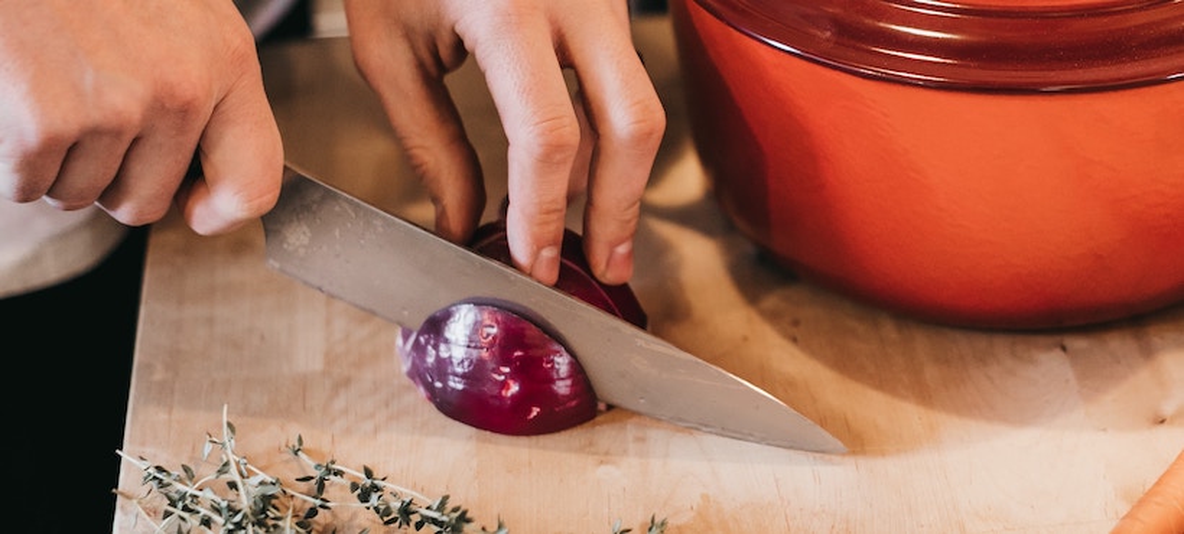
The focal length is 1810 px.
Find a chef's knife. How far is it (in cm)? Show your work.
Pixel: (458, 274)
Edges: (267, 214), (843, 448)
Size in pixels = sqrt((843 - 267)^2 + (448 - 214)^2) = 622 px
Actual size: about 19.5 cm
Depth = focal length * actual size / size in pixels = 1810 * 19.5 / 622 = 56.7 cm
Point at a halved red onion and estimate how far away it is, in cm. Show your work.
Pixel: (508, 354)
Edges: (425, 394), (633, 293)
Size in pixels = sqrt((633 - 425)^2 + (394 - 293)^2) = 231 px
Actual size: about 7.3 cm
Depth = focal length * actual size / size in pixels = 1810 * 7.3 / 231 = 57.2 cm
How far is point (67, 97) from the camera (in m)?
0.490
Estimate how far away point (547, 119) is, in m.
0.534
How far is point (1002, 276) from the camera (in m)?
0.566
